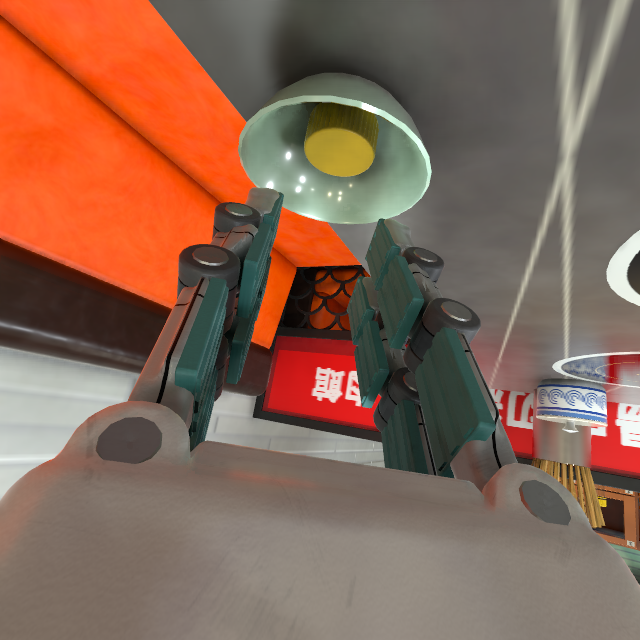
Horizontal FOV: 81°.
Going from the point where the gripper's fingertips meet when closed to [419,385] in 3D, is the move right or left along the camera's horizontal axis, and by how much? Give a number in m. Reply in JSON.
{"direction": "right", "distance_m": 0.028}

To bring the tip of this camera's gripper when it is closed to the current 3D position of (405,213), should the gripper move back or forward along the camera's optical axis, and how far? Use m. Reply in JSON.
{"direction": "forward", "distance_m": 0.091}

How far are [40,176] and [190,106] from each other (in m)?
0.244

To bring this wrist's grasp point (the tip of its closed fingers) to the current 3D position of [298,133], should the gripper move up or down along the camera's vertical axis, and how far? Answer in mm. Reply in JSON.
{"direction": "up", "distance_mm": 74}

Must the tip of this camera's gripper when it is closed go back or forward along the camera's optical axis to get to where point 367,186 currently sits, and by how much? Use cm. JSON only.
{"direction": "forward", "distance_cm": 4.6}

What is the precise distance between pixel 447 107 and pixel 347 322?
138.5 centimetres

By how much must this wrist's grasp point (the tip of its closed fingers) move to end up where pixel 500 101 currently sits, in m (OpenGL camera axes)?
(0.073, 0.072, -0.002)

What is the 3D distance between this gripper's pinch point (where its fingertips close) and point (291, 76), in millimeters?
86

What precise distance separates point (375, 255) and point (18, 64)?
0.642 metres

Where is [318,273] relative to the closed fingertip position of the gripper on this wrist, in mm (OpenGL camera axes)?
(-5, 157, -1237)

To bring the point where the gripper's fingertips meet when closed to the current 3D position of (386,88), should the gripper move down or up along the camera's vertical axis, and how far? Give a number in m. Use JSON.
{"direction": "up", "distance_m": 0.079}

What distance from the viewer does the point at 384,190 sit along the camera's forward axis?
189 mm

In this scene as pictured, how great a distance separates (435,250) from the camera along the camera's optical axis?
28.1 cm

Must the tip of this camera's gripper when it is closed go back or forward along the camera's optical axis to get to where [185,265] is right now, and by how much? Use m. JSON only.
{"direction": "back", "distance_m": 0.060}

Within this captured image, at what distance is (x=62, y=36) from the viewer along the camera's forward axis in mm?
500

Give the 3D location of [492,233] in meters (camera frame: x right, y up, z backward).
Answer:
(0.113, 0.057, -0.245)

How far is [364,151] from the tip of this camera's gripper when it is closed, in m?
0.062

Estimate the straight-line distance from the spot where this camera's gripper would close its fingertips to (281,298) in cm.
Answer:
97.4

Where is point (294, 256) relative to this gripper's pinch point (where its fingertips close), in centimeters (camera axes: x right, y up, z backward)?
(-7.3, 16.9, -93.8)

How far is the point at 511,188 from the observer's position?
199 millimetres
